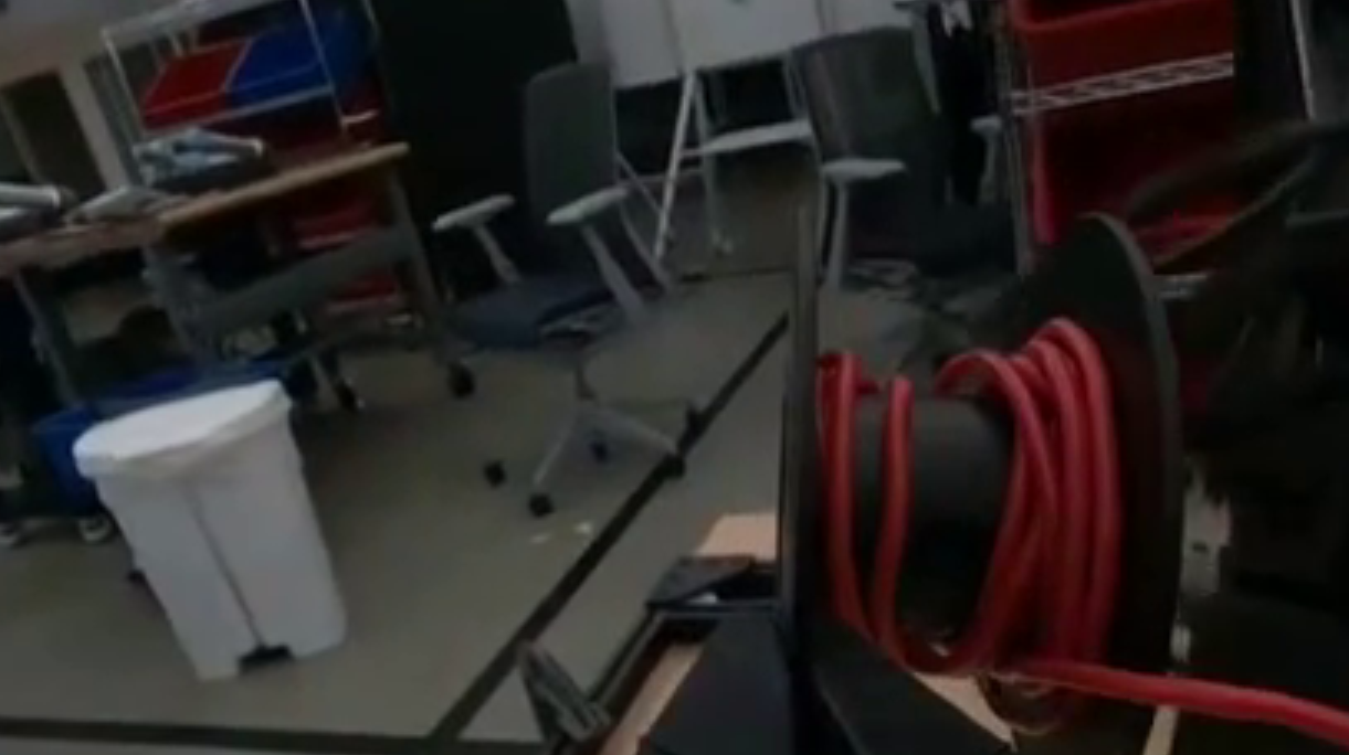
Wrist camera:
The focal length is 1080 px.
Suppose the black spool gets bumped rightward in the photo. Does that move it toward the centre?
No.

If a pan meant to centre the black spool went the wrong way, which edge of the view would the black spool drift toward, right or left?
Right.

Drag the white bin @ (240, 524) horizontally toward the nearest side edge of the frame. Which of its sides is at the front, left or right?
Left.

